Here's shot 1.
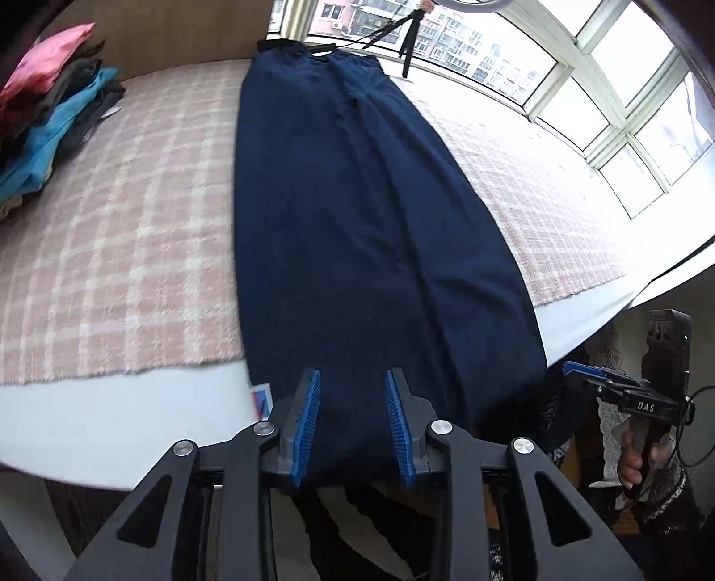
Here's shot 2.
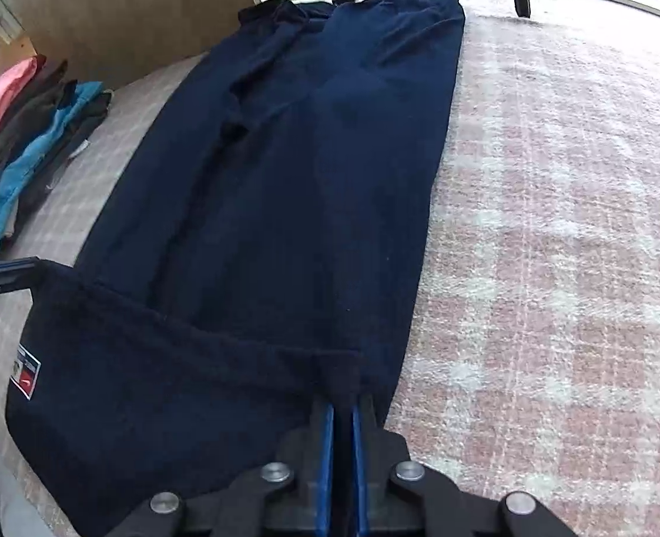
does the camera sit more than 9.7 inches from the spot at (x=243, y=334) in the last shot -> No
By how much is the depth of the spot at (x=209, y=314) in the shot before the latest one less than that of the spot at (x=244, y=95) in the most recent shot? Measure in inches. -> 2.5 inches
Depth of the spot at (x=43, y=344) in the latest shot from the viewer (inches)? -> 6.6 inches
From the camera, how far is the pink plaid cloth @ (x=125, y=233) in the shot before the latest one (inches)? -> 6.9 inches
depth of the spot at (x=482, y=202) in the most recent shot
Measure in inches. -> 5.8 inches
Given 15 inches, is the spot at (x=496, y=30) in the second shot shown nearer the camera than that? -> Yes
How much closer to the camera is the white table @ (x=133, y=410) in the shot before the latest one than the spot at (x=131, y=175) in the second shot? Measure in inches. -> 3.8 inches
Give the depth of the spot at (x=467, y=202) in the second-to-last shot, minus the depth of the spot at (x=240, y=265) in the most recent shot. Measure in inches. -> 5.7 inches
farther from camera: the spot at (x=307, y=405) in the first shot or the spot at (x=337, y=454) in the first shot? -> The spot at (x=337, y=454) in the first shot
